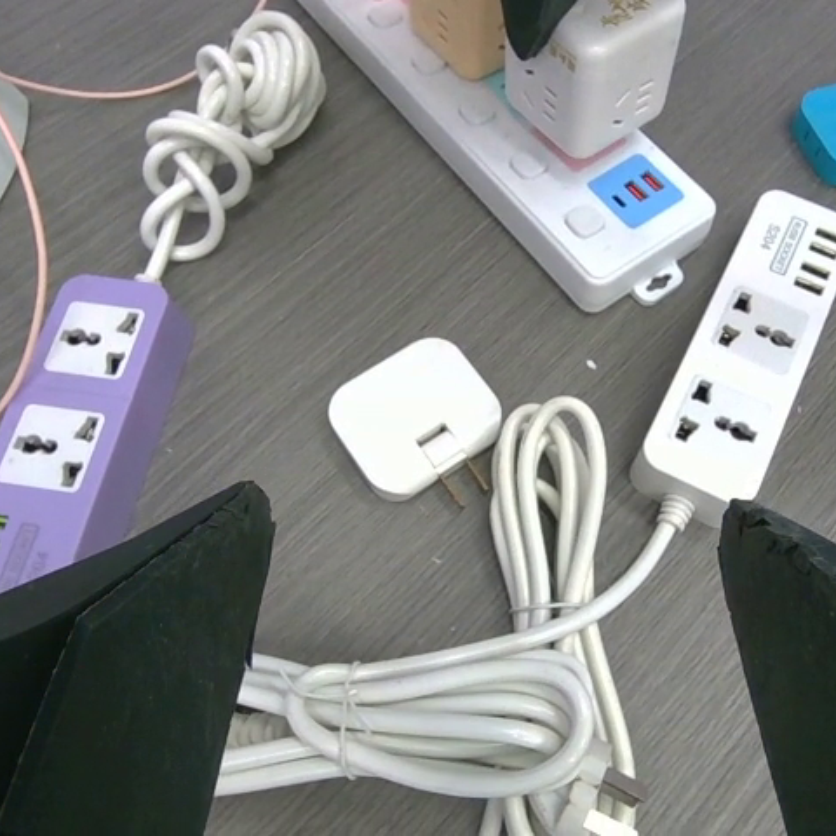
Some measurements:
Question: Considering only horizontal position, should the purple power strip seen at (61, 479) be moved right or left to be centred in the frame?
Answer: right

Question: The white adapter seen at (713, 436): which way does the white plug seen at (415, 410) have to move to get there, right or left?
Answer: right

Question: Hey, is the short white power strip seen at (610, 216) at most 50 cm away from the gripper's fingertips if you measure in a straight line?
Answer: yes

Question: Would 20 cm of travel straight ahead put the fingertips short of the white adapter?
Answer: no

